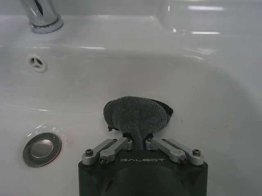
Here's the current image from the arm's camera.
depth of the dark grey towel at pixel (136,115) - 17.7cm
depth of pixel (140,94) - 24.6cm
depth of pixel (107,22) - 25.9cm
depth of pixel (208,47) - 20.2cm
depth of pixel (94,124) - 27.0cm
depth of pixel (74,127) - 27.3cm
